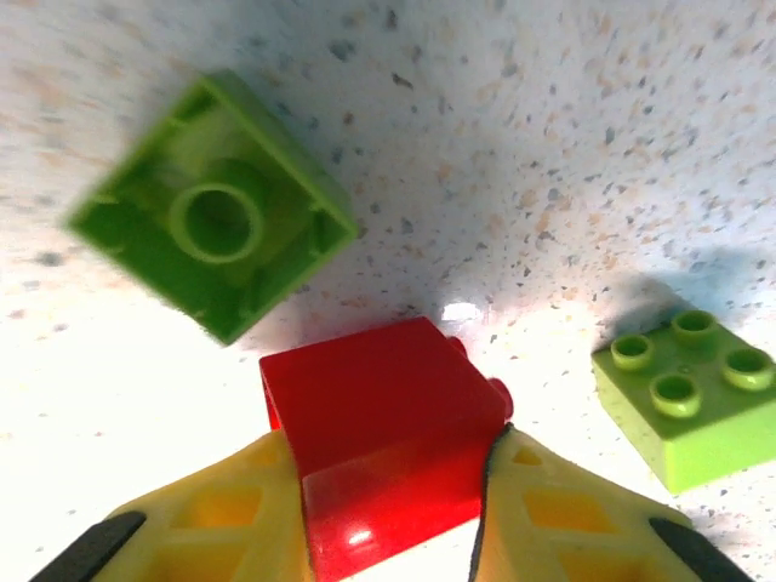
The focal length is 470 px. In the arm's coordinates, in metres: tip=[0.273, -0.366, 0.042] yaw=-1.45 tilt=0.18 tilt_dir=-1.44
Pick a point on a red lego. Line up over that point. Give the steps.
Red lego: pixel (376, 412)
Spot straight below the gripper: (394, 463)
Offset right in the image ≈ -0.003 m
Offset up in the image ≈ 0.015 m
Image right, in the arm's axes = (cos(yaw), sin(yaw)) = (cos(-1.45), sin(-1.45)) = (0.121, -0.993)
Image up, in the arm's axes = (-sin(yaw), cos(yaw)) = (0.993, 0.121)
Move = offset right × image right + offset up × image up = -0.003 × (0.121, -0.993) + 0.015 × (0.993, 0.121) = (0.015, 0.005) m
Target = tip + move = (0.273, -0.366) + (0.015, 0.005) = (0.288, -0.361) m
Length of the move = √(0.015² + 0.005²) = 0.016 m
Already lined up (within 0.02 m)? 0.016 < 0.02, so yes
